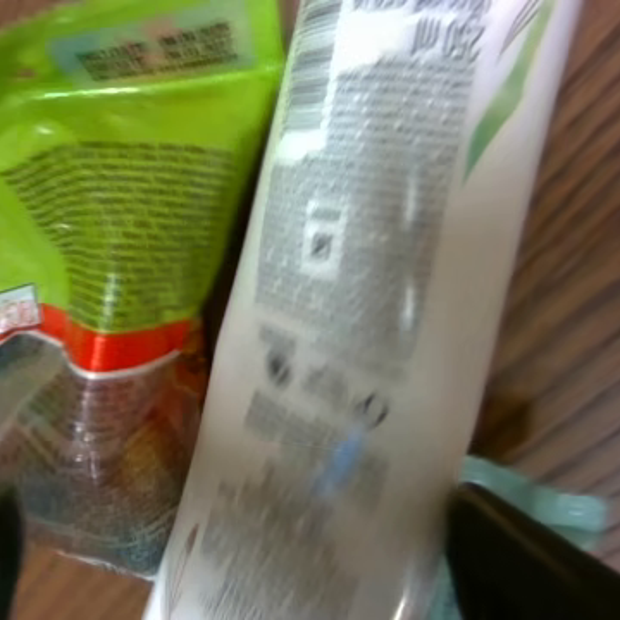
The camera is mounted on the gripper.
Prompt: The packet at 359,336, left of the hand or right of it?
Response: right

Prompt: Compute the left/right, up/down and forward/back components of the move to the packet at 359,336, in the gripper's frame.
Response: 2.2cm to the right / 2.5cm up / 1.7cm forward

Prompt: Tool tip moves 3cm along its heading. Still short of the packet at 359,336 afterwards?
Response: nope

